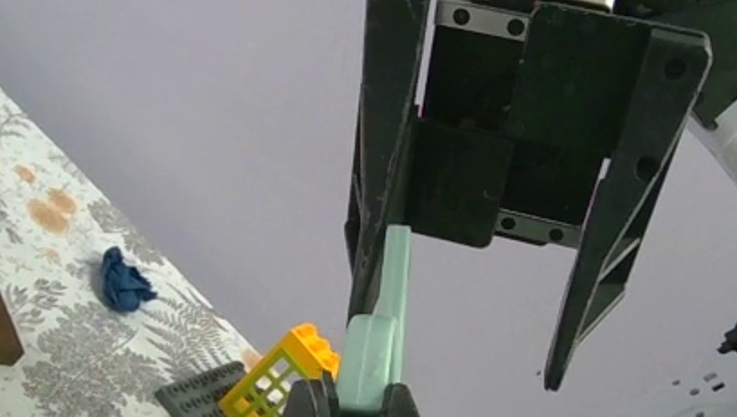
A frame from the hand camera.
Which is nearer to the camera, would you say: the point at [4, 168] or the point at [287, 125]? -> the point at [4, 168]
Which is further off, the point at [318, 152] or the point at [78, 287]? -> the point at [318, 152]
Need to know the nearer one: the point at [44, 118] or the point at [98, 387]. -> the point at [98, 387]
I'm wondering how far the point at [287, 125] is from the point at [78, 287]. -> ~287 millimetres
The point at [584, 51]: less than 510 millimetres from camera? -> yep
